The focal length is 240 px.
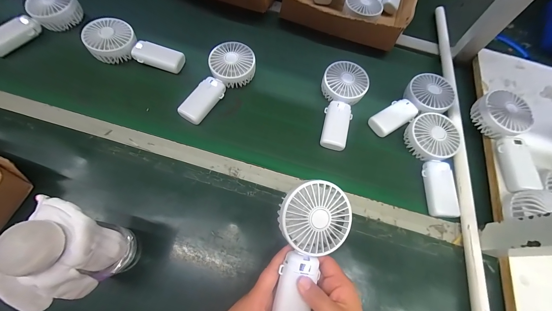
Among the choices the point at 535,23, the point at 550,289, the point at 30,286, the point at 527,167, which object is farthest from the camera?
the point at 535,23

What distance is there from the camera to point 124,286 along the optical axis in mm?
314

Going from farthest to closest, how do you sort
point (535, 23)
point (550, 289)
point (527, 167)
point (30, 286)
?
point (535, 23) > point (527, 167) > point (550, 289) > point (30, 286)

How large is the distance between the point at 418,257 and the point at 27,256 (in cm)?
45.0

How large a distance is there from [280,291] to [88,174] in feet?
1.121

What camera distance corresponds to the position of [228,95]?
0.451 metres

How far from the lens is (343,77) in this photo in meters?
0.454

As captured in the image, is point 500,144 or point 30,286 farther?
point 500,144

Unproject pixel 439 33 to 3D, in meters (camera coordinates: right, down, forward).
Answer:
(0.393, -0.293, 0.564)

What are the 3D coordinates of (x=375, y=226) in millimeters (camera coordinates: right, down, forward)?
(156, 111, 369)

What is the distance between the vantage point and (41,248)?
0.644ft

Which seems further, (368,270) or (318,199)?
(368,270)

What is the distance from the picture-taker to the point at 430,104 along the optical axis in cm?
45.0

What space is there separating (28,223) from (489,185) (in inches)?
24.41

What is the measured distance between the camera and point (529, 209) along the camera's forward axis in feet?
1.112

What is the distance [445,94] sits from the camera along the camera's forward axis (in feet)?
1.483

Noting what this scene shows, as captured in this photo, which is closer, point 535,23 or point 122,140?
point 122,140

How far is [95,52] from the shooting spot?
1.467 feet

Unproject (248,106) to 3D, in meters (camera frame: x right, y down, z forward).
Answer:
(-0.054, -0.096, 0.463)

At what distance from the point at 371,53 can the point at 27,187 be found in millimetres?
685

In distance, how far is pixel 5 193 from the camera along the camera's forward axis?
0.305m

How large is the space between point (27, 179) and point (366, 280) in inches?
19.72

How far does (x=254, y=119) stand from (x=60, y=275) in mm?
345
